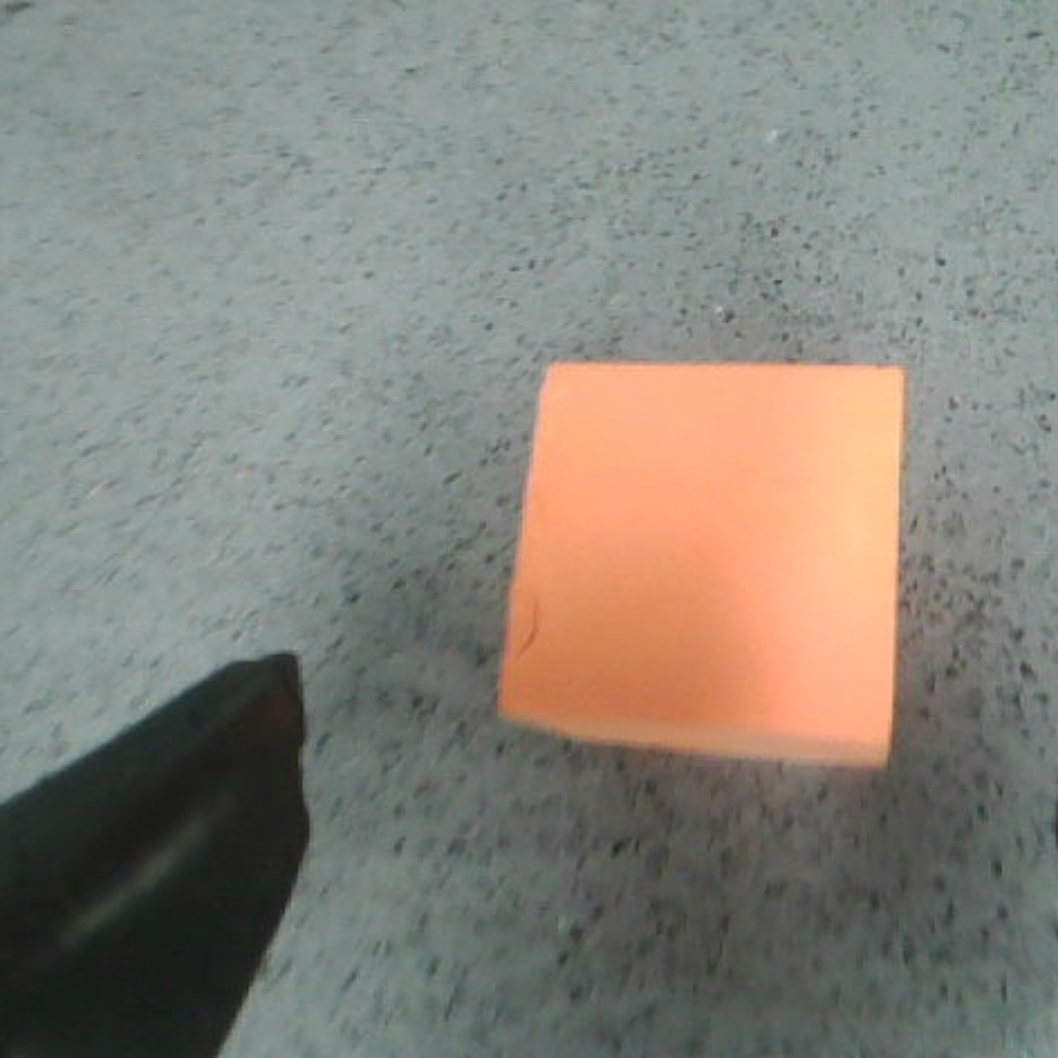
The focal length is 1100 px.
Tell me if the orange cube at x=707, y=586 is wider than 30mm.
Yes.
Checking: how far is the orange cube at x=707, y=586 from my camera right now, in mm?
172mm.
